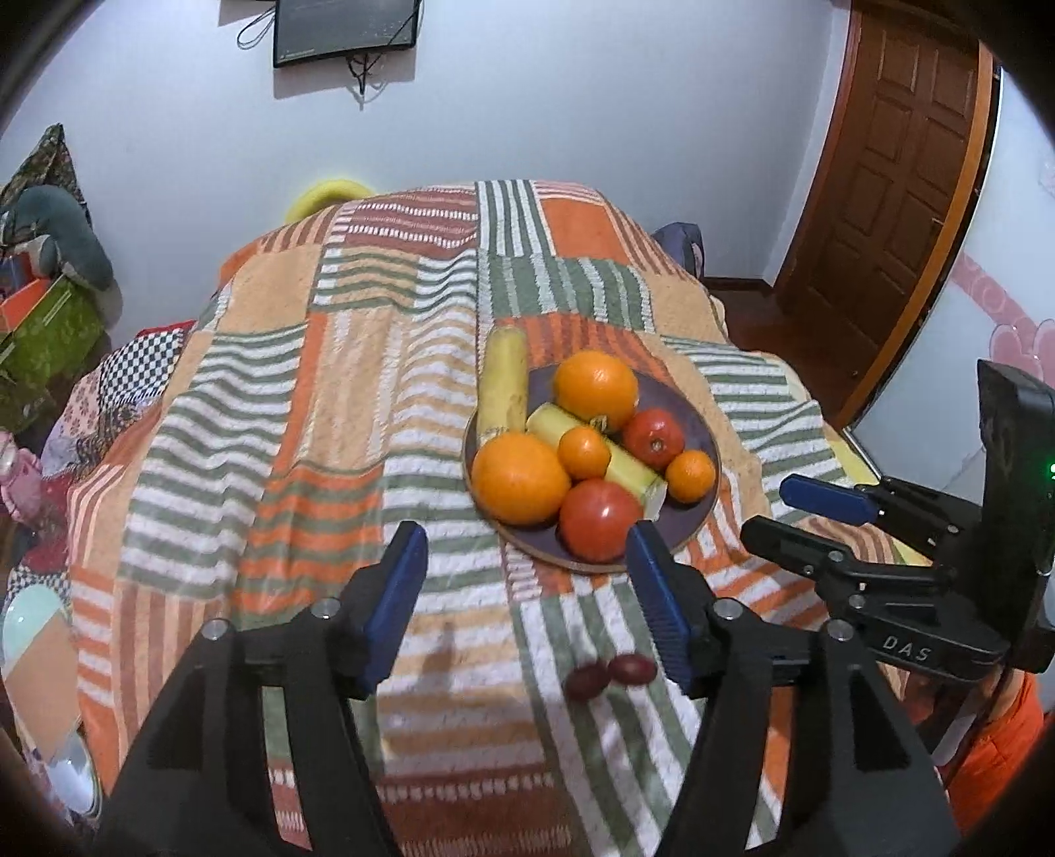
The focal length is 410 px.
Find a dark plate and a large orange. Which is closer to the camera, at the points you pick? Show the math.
Dark plate: pixel (679, 522), depth ≈ 26.0 cm
Large orange: pixel (521, 483), depth ≈ 23.6 cm
Compare the depths: 23.6 < 26.0
Closer: large orange
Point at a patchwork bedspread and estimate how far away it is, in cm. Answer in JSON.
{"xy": [313, 409], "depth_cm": 30.0}
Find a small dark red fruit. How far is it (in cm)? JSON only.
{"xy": [653, 436], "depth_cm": 27.3}
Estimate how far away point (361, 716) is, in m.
0.162
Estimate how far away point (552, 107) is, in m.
0.999
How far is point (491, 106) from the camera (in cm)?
94.6
